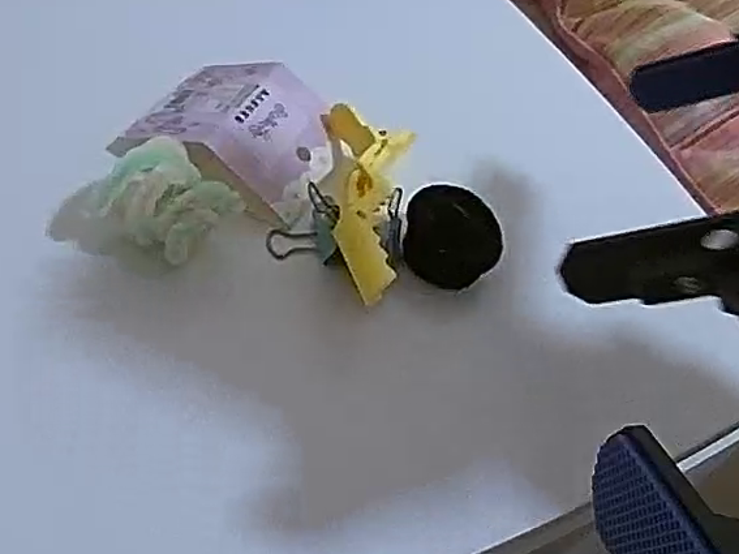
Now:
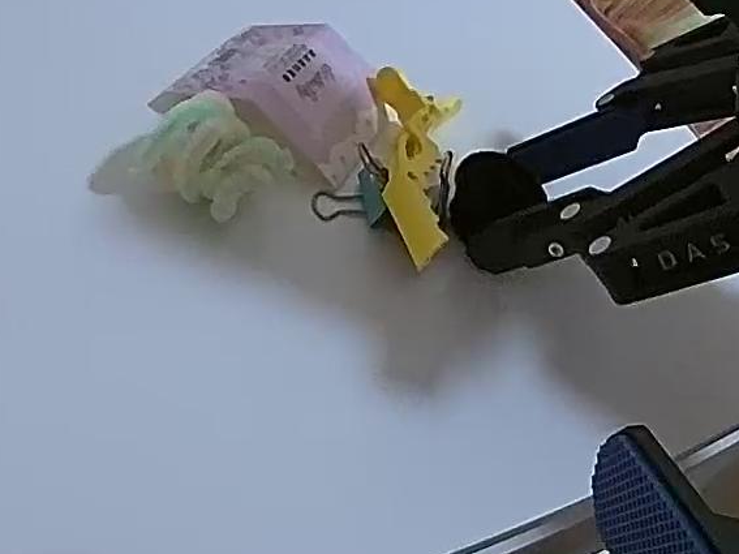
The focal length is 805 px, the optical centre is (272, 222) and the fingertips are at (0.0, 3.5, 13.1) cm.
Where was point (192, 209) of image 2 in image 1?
[147, 252]
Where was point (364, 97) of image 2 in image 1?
[317, 134]
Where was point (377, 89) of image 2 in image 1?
[331, 125]
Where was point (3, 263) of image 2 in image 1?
out of view
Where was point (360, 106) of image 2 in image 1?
[312, 144]
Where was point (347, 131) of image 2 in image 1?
[299, 169]
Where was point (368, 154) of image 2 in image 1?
[319, 192]
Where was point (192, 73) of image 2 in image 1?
[147, 117]
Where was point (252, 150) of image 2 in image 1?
[202, 194]
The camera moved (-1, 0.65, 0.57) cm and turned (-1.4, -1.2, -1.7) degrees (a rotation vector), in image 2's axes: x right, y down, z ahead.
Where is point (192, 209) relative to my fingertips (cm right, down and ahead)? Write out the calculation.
Same point in image 1: (147, 252)
Lens distortion: small
Without the rotation = (147, 252) rotated by (1.4, 1.2, 1.7) degrees = (164, 229)
Parallax in x = 164 - 192 = -28 px
Pixels from centre = 164 - 272 = -108 px
Depth = (focal length × move right - pixels from centre × move ahead) / parallax = (805 × (-1) - (-108) × 0.57) / (-28) = (-805 - (-61.56)) / (-28) = -743.44 / (-28) = 26.6 cm
Right of the camera = (x - centre x) × depth / focal length = (192 - 272) × 26.6 / 805 = -2.6 cm
Down from the camera = (y - centre y) × depth / focal length = (209 - 222) × 26.6 / 805 = -0.4 cm
Offset = (right, down, depth) - fingertips = (-2.6, -0.4, 26.6) - (0.0, 3.5, 13.1) = (-2.6, -3.9, 13.5) cm
Would the fingertips close on that exact spot? no
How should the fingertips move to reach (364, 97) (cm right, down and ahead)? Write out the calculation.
Same point in image 1: (317, 134)
Lens distortion: small
Without the rotation = (317, 134) rotated by (1.4, 1.2, 1.7) degrees = (337, 116)
Parallax in x = 337 - 364 = -27 px
Pixels from centre = 337 - 272 = 65 px
Depth = (focal length × move right - pixels from centre × move ahead) / parallax = (805 × (-1) - 65 × 0.57) / (-27) = (-805 - 37.05) / (-27) = -842.05 / (-27) = 31.2 cm
Right of the camera = (x - centre x) × depth / focal length = (364 - 272) × 31.2 / 805 = 3.6 cm
Down from the camera = (y - centre y) × depth / focal length = (97 - 222) × 31.2 / 805 = -4.8 cm
Offset = (right, down, depth) - fingertips = (3.6, -4.8, 31.2) - (0.0, 3.5, 13.1) = (3.6, -8.3, 18.1) cm
Would the fingertips close on that exact spot? no
